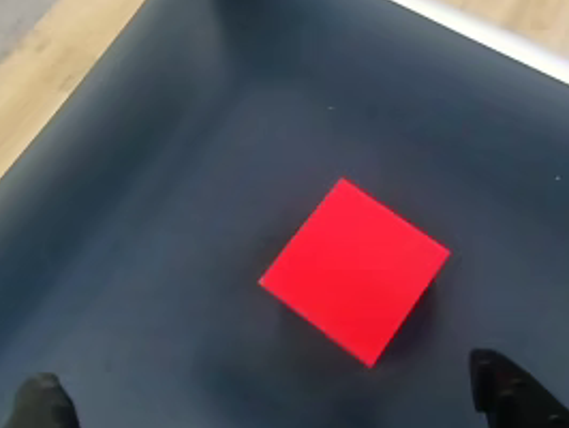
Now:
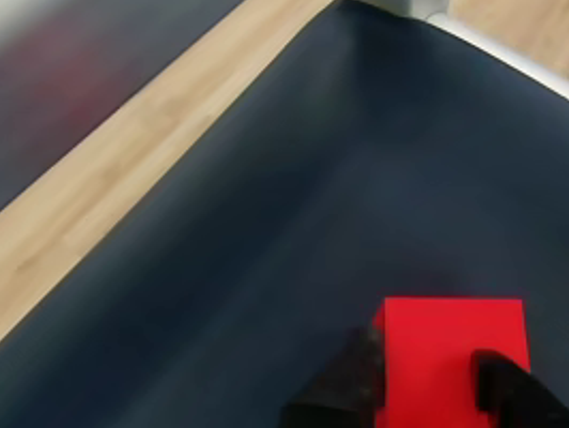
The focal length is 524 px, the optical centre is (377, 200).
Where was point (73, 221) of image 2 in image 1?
hidden
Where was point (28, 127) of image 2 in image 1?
out of view
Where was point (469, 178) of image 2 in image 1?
[329, 101]
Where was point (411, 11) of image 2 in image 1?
out of view
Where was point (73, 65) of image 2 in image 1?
out of view
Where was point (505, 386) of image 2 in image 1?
on the gripper
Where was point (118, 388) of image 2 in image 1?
out of view
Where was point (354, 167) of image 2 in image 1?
[215, 104]
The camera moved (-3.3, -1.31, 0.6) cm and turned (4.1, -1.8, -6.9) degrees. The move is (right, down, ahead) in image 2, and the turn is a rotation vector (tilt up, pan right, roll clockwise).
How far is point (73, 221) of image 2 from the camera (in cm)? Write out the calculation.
In image 1: hidden, so can't triangulate
Depth by eye ≈ 97.4 cm
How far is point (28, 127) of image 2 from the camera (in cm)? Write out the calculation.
In image 1: out of view, so can't triangulate
Depth by eye ≈ 7.6 cm
